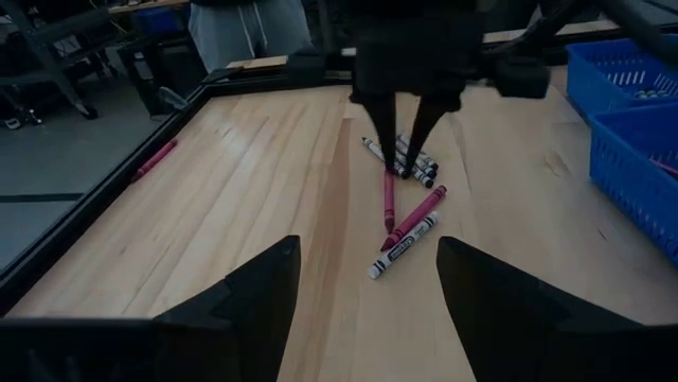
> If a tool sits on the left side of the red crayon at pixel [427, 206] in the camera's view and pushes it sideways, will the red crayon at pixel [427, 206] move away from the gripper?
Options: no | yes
yes
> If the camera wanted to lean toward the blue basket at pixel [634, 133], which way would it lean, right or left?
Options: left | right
right
